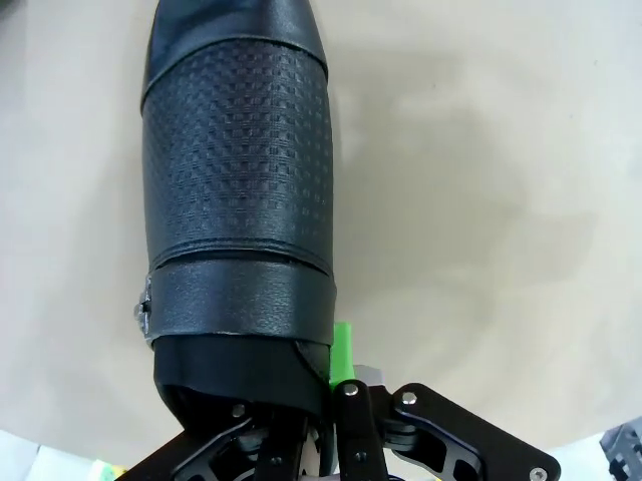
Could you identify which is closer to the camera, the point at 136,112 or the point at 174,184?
the point at 174,184

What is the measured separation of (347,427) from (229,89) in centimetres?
11.0

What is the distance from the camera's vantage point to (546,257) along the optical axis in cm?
19.2

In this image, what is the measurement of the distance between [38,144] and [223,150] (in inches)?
6.08

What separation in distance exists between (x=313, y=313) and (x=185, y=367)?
1.65 inches

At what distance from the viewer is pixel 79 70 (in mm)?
152

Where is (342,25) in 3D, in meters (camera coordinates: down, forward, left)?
(-0.103, 0.149, -0.010)

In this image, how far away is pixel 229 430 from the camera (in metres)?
0.090

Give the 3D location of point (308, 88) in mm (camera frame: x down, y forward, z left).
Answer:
(-56, 122, 5)

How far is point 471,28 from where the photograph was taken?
14.7 centimetres

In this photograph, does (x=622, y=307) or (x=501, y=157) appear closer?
(x=501, y=157)

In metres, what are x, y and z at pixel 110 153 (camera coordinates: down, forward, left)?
(-0.050, 0.171, 0.115)

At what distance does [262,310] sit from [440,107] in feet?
0.426

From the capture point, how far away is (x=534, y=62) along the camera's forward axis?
15.1cm

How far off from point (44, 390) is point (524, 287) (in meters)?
0.395

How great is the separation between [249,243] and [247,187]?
0.018 meters

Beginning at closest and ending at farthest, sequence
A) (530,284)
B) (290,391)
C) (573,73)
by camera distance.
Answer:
1. (290,391)
2. (573,73)
3. (530,284)

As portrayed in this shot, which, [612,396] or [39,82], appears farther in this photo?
[612,396]

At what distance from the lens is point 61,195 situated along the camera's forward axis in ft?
0.587

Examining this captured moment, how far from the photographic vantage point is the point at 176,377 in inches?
3.79

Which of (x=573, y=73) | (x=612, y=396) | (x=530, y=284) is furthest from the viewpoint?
(x=612, y=396)

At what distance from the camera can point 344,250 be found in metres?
0.191

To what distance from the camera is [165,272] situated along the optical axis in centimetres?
10.7
